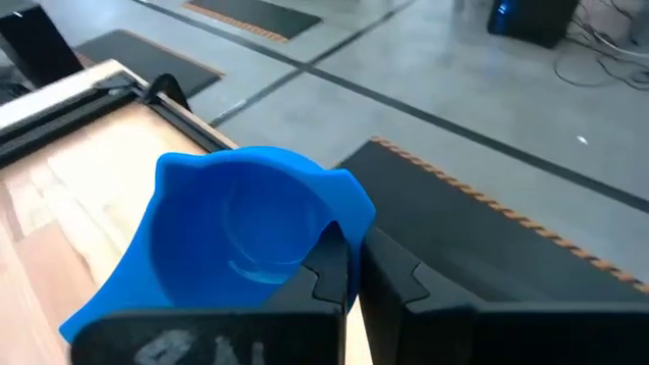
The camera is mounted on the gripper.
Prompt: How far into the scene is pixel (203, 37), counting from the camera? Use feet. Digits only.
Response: 8.8

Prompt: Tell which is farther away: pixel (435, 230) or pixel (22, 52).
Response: pixel (22, 52)

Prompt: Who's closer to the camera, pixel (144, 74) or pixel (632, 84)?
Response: pixel (632, 84)

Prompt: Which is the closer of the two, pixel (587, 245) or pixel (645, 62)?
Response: pixel (587, 245)

